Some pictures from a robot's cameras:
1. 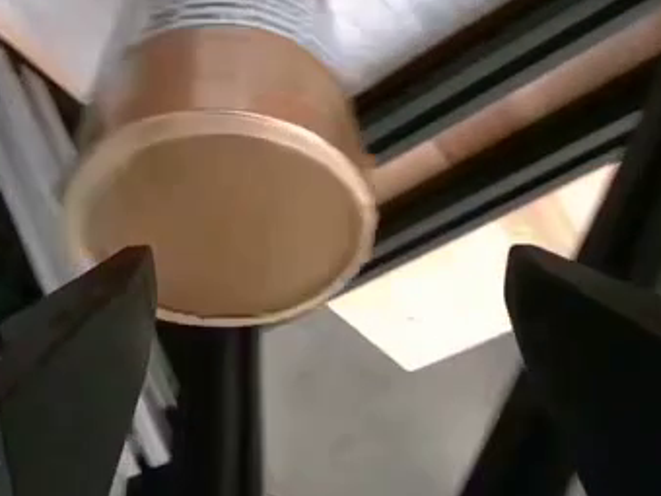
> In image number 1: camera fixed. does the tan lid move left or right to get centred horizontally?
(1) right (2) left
1
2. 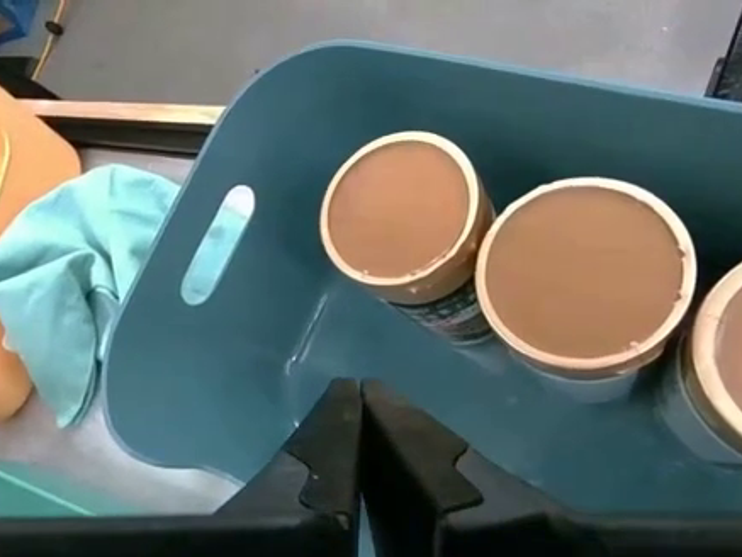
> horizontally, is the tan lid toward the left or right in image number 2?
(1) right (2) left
1
